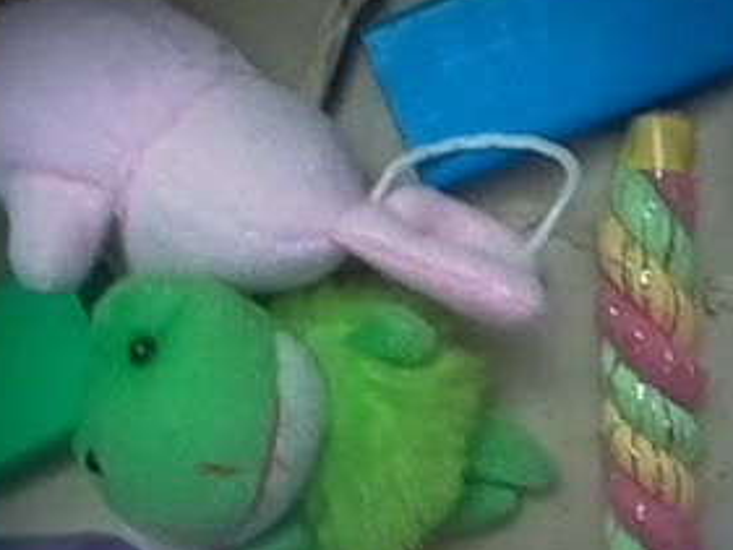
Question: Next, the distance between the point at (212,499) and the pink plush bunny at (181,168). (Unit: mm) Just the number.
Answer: 49

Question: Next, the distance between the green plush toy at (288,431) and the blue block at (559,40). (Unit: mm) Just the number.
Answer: 83

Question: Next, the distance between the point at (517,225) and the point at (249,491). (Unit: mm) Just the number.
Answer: 71

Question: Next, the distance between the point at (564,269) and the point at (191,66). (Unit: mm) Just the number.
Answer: 82

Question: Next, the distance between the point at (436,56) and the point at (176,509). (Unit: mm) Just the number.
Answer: 89

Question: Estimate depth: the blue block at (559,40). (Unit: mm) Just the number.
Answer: 152

